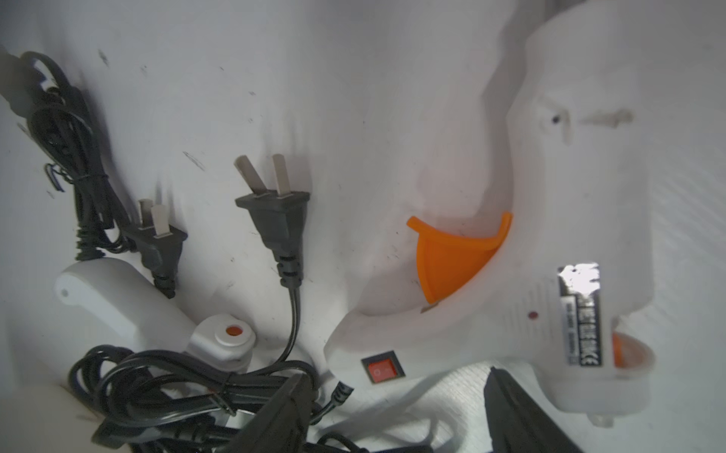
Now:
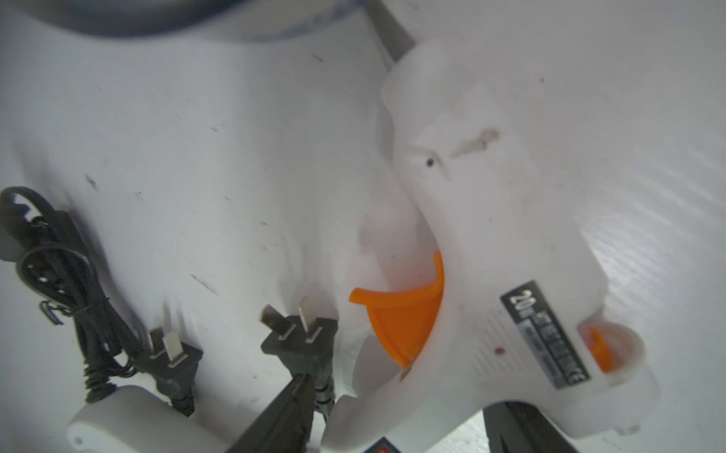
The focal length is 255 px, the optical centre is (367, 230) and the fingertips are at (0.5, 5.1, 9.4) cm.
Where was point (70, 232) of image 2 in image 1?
[80, 107]
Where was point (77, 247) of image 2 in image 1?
[84, 117]
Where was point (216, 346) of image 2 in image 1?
[200, 228]
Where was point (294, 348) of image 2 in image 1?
[264, 200]
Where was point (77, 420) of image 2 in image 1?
[65, 271]
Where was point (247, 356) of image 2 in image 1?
[226, 238]
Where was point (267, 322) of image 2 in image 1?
[243, 171]
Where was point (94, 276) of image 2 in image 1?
[96, 148]
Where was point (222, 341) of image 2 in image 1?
[205, 222]
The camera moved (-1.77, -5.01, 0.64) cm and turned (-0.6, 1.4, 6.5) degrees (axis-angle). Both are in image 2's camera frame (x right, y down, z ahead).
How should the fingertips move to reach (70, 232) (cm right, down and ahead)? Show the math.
Same point in image 1: (80, 107)
Lens distortion: small, but non-square pixels can throw off triangulation
Depth ≈ 12.8 cm
Right of the camera = (x − centre x) × depth / focal length = (70 − 367) × 12.8 / 255 = -14.9 cm
Down from the camera = (y − centre y) × depth / focal length = (232 − 230) × 12.8 / 255 = 0.1 cm
Offset = (right, down, depth) − fingertips = (-14.9, 0.1, 12.8) − (0.5, 5.1, 9.4) = (-15.4, -5.0, 3.4) cm
Between the fingers? no
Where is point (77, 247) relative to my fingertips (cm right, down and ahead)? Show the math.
Same point in image 1: (84, 117)
Lens distortion: small, but non-square pixels can throw off triangulation
Depth ≈ 12.8 cm
Right of the camera = (x − centre x) × depth / focal length = (77 − 367) × 12.8 / 255 = -14.6 cm
Down from the camera = (y − centre y) × depth / focal length = (247 − 230) × 12.8 / 255 = 0.9 cm
Offset = (right, down, depth) − fingertips = (-14.6, 0.9, 12.8) − (0.5, 5.1, 9.4) = (-15.1, -4.2, 3.4) cm
Between the fingers? no
